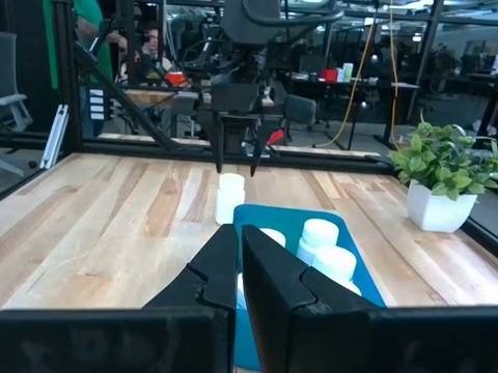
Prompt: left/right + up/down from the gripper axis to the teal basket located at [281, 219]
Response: 68 millimetres to the right; 123 millimetres down

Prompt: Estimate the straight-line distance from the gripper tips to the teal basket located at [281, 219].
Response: 302 millimetres

